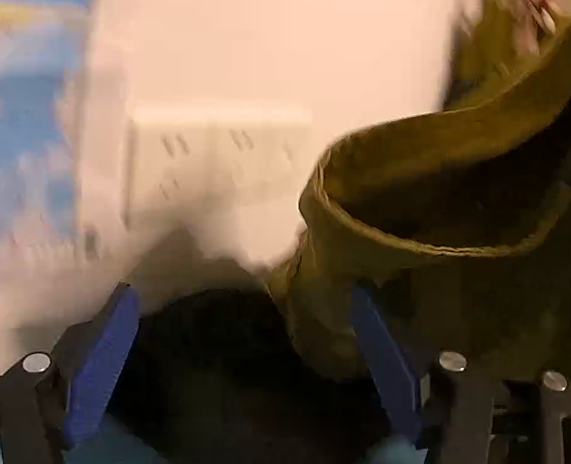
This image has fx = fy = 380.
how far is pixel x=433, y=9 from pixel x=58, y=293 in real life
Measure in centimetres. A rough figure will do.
That's roughly 75 centimetres.

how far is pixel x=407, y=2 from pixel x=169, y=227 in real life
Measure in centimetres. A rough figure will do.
That's roughly 50 centimetres.

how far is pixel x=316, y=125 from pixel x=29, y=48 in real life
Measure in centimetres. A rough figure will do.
That's roughly 32 centimetres.

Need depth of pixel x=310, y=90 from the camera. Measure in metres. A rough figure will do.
I'd estimate 0.39 metres.

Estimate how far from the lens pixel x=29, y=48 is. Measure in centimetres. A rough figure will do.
Looks like 15 centimetres.

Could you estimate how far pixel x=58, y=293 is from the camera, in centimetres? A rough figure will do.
That's 24 centimetres.

